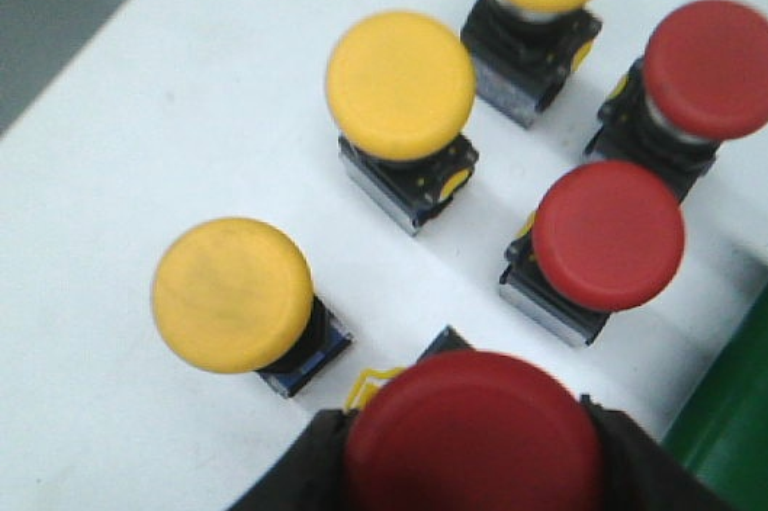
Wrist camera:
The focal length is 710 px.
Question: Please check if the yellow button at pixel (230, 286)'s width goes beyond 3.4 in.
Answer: No

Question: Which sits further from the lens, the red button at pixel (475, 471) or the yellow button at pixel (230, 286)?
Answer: The yellow button is the more distant one.

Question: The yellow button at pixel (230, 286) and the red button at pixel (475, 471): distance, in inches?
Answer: About 3.7 in, straight-line.

